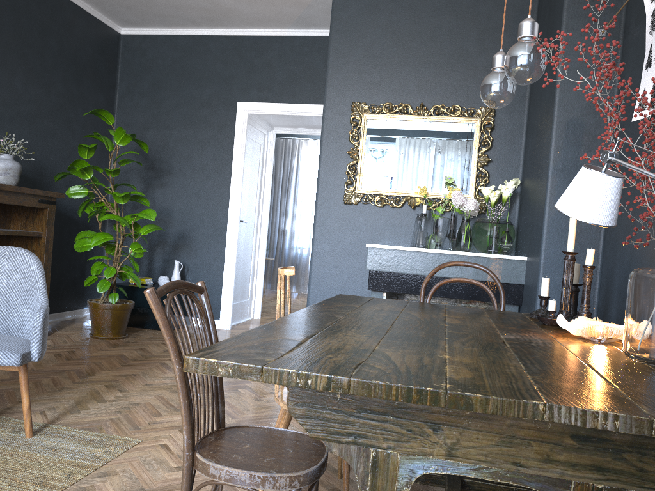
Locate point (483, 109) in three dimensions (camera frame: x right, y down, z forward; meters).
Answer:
(1.12, -1.04, 4.08)

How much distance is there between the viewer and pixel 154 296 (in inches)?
54.9

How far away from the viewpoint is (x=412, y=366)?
3.73 ft

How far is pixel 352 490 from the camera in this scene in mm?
2210

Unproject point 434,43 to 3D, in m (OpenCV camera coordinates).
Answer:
(0.79, -1.56, 4.17)

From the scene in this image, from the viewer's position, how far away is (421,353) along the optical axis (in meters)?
1.28

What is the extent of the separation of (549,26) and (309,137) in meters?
7.28

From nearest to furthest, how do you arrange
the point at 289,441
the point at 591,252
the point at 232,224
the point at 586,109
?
the point at 289,441 → the point at 591,252 → the point at 586,109 → the point at 232,224

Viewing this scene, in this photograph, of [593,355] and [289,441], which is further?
[289,441]

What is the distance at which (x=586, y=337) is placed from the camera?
1.67 meters

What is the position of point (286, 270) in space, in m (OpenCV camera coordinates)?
(-0.15, 0.06, 2.03)

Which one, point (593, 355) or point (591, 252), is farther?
point (591, 252)

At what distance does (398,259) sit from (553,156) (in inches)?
44.2

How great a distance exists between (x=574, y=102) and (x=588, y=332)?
1732 mm

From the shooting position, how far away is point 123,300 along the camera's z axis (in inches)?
196

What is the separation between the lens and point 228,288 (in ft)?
18.6

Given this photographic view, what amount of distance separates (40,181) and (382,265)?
3234 millimetres

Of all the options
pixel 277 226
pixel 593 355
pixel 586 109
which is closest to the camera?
pixel 593 355

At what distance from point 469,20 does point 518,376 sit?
11.9 feet

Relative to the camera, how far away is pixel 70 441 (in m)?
2.46

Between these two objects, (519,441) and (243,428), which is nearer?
(519,441)

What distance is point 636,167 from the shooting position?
0.98m

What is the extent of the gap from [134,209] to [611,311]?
4.72m
